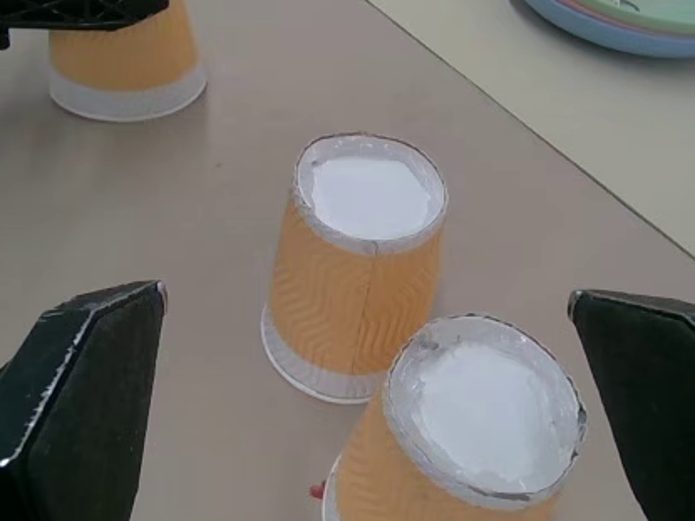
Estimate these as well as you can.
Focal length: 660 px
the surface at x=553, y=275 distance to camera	31.6 cm
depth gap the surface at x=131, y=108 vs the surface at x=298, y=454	11.1 cm
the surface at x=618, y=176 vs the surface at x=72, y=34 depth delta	5.6 cm
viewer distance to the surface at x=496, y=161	36.9 cm
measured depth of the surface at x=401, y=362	17.6 cm
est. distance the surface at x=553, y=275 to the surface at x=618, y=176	9.3 cm
